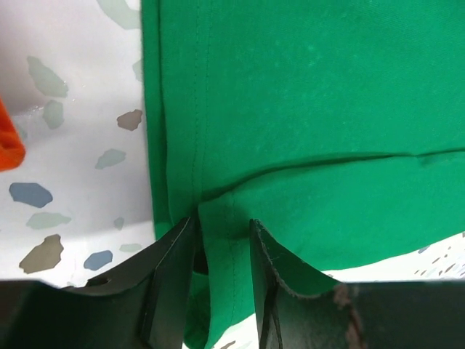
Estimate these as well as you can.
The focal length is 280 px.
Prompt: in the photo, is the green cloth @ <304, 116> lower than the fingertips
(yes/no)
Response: No.

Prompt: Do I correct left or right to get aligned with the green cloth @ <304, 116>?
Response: That's right.

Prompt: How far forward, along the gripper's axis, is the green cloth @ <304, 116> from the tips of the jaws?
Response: It's 44 millimeters.

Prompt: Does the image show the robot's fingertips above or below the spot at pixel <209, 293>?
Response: In the image, the robot's fingertips are above the spot at pixel <209, 293>.

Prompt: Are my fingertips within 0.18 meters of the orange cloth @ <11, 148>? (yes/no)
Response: Yes

